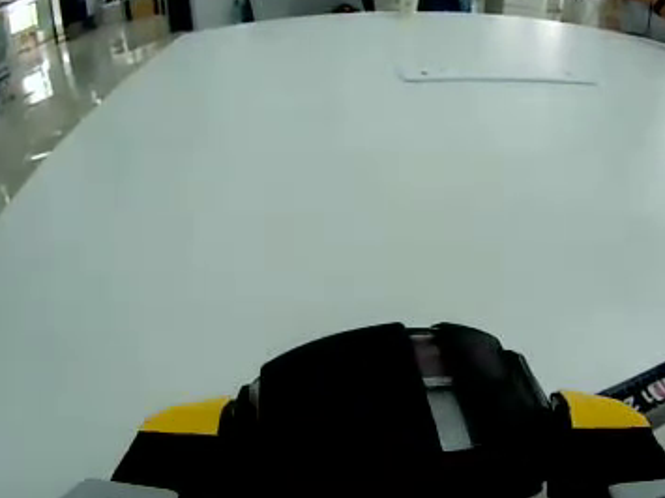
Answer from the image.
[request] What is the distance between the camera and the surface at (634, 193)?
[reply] About 25.6 cm.
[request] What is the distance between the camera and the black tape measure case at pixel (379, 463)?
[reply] About 6.6 cm.
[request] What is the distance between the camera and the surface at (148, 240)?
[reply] About 25.8 cm.
